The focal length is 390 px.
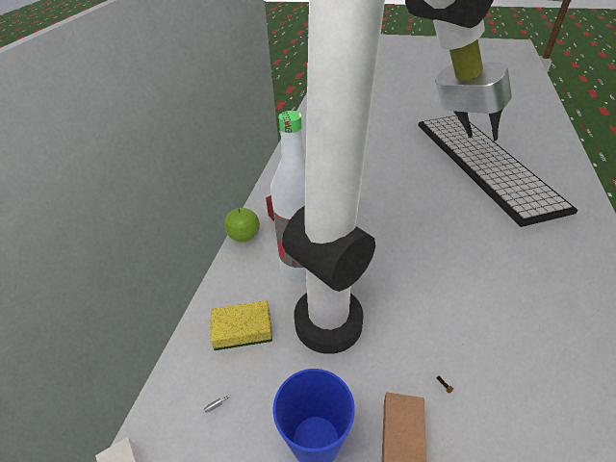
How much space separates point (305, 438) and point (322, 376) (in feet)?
0.34

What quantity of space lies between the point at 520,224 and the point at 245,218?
21.23 inches

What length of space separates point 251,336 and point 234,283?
0.442ft

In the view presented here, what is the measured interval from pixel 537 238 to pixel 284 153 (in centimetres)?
53.4

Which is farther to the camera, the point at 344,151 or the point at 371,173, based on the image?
the point at 371,173

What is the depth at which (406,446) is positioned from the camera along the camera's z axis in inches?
18.61

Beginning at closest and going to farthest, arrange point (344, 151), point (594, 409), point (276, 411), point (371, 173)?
point (344, 151) → point (276, 411) → point (594, 409) → point (371, 173)

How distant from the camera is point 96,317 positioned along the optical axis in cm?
94.1

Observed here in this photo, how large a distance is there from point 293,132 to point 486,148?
0.64 metres

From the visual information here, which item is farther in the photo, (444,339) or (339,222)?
(444,339)

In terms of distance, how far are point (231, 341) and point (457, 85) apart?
527 millimetres

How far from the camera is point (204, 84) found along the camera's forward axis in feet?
4.23

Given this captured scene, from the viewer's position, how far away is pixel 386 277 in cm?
70.2

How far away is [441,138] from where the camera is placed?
1007 millimetres

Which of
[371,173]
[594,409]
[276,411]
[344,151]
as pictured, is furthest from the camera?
[371,173]

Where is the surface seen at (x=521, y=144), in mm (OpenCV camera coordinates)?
(542, -219, 1001)

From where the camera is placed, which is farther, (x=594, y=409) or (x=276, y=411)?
(x=594, y=409)

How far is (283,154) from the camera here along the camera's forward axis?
55.3cm

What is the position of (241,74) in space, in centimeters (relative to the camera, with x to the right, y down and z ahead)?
(-26.5, -62.0, 156.1)

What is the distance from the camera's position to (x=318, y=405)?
0.51m

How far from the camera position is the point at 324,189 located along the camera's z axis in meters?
0.42

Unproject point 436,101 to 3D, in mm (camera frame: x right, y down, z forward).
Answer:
(389, -392, 1193)

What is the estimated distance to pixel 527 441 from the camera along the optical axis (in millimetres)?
500
